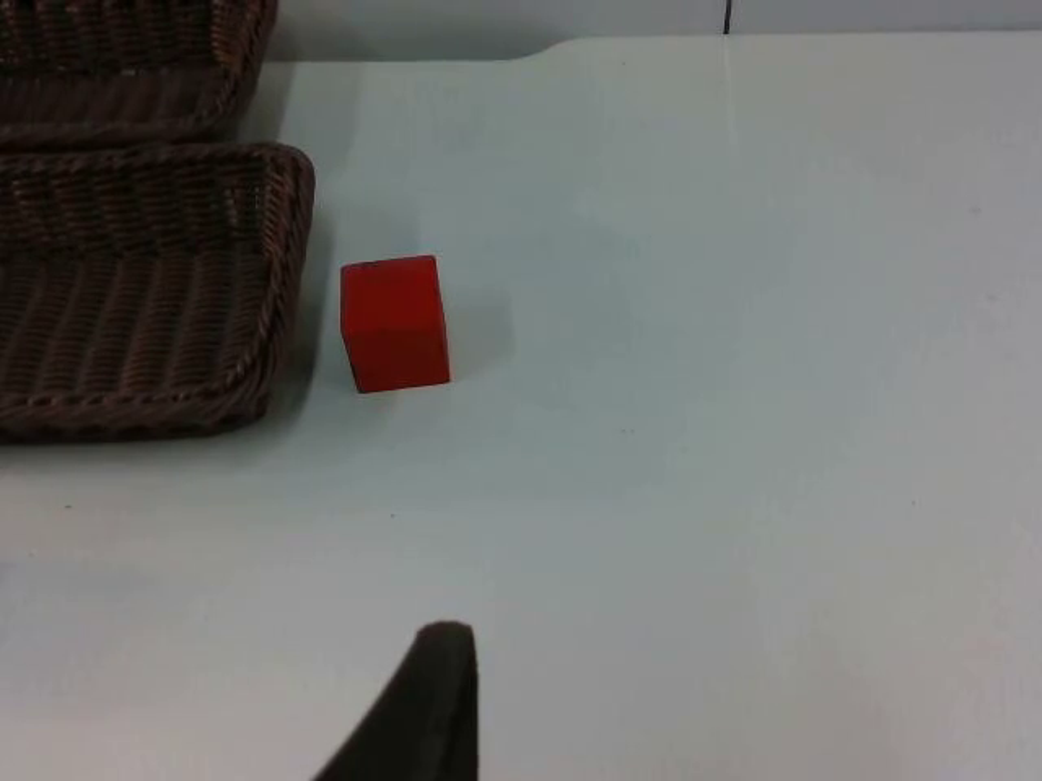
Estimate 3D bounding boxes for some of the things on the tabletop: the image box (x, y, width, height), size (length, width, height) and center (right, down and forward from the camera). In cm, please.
red cube: [340, 255, 111, 137], [4.9, 4.5, 5.1], [-6.3, -3.1, 51.2] cm

